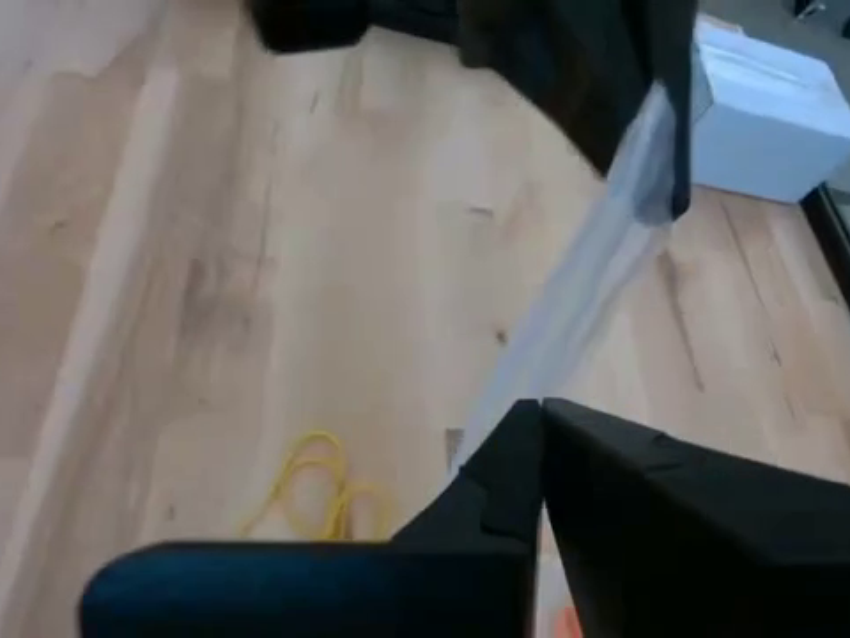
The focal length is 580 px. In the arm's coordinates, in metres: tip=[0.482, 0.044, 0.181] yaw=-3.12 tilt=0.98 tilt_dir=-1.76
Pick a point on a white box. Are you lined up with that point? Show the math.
White box: at (776, 130)
Going straight down, the gripper lands at: (383, 580)
Error right in the image ≈ 0.261 m
Error up in the image ≈ 0.323 m
Image right, in the arm's axes = (cos(yaw), sin(yaw)) = (cos(-3.12), sin(-3.12)) = (-1.000, -0.022)
Image up, in the arm's axes = (-sin(yaw), cos(yaw)) = (0.022, -1.000)
Move = error right * image right + error up * image up = 0.261 * (-1.000, -0.022) + 0.323 * (0.022, -1.000) = (-0.254, -0.329) m
New position = tip + move = (0.482, 0.044) + (-0.254, -0.329) = (0.228, -0.285) m
Length of the move = sqrt((-0.254)^2 + (-0.329)^2) = 0.416 m
Lined up (within 0.02 m)? 0.416 >= 0.02, so no
